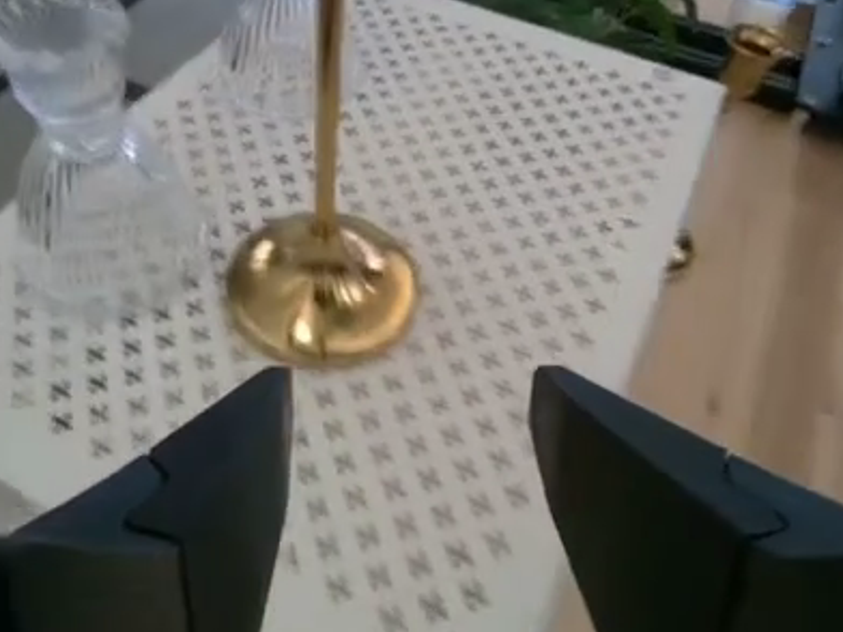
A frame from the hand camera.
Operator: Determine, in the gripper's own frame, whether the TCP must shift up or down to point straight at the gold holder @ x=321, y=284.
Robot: down
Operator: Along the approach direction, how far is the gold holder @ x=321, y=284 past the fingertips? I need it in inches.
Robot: 4.7 in
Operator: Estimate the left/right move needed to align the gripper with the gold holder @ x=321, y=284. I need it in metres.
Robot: 0.021 m left
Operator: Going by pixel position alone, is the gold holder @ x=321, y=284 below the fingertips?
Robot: no
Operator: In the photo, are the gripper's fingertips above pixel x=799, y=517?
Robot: yes
